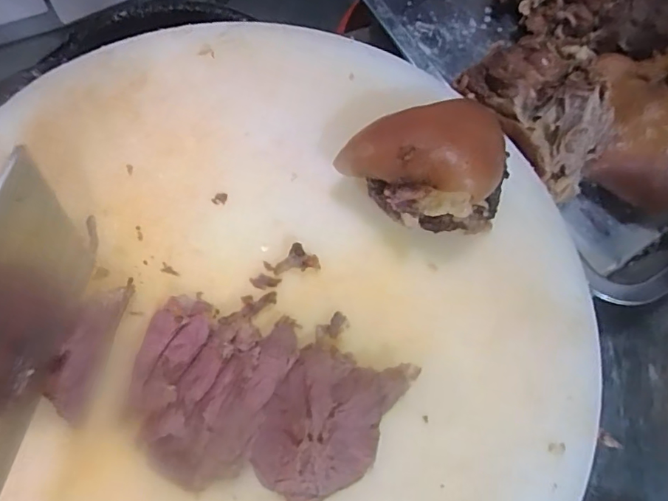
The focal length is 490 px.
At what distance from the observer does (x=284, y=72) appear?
317 millimetres

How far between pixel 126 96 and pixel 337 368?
0.693 feet

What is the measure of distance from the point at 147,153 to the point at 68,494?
0.18m

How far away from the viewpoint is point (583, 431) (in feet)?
0.86

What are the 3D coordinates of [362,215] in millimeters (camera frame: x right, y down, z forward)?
(16, -21, 291)

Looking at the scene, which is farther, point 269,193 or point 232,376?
point 269,193

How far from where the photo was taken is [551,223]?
307 mm

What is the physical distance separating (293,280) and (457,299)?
9.3cm

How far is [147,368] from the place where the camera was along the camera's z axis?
0.737 ft

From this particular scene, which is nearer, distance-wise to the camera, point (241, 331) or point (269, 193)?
point (241, 331)

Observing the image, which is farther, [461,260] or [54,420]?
[461,260]

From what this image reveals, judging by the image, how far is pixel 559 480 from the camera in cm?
25.1

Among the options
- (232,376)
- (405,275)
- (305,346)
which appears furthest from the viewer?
(405,275)

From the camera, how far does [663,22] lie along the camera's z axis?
419 mm

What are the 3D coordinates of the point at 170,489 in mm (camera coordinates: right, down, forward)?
(-77, 113, 225)

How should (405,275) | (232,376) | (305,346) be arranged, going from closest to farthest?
(232,376)
(305,346)
(405,275)

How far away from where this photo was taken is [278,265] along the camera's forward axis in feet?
0.88

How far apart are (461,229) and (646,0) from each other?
28.9cm

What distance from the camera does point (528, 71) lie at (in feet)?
1.17

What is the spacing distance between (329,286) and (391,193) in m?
0.06

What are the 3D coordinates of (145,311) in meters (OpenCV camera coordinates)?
(-0.100, 0.032, 0.253)

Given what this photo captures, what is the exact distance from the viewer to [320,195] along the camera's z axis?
29.2cm

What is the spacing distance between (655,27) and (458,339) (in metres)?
0.34
